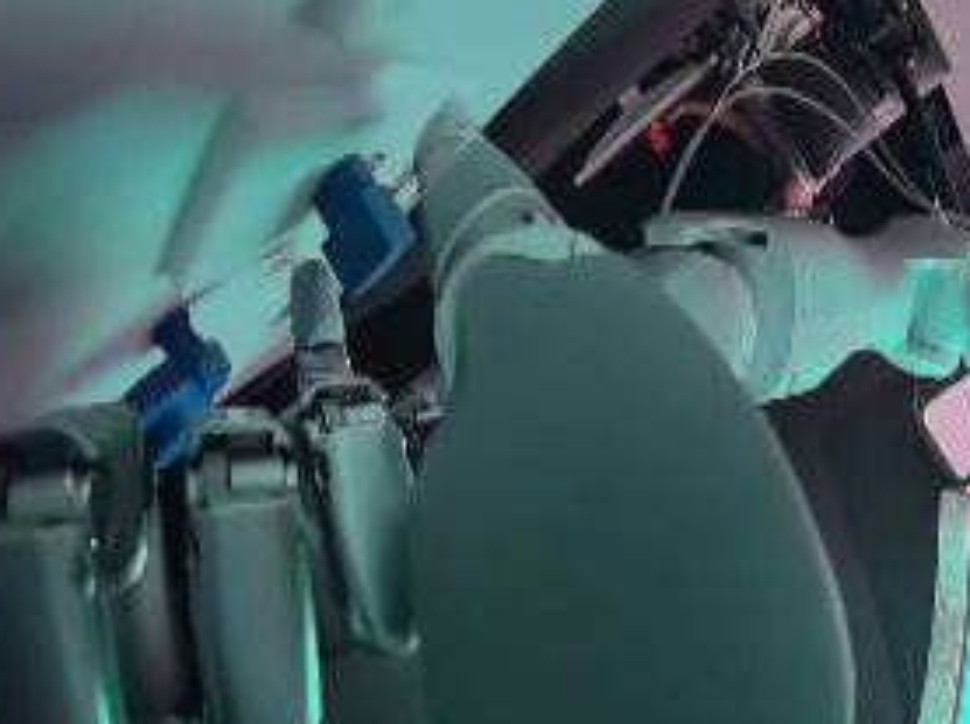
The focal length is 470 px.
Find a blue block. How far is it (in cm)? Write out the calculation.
Pixel: (365, 222)
Edges: (326, 180), (386, 270)
Apparent size = √((386 - 326)² + (270 - 180)²) = 108 px
True size ≈ 2.9 cm
Distance = focal length · true size / apparent size = 470 · 2.9 / 108 = 12.6 cm
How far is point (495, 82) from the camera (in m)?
0.171
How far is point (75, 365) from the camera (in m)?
0.105
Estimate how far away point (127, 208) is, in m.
0.080
